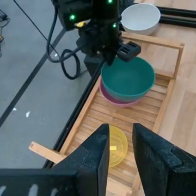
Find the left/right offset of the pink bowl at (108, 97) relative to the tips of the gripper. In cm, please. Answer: 0.9 left
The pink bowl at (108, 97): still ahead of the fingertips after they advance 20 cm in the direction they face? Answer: Yes
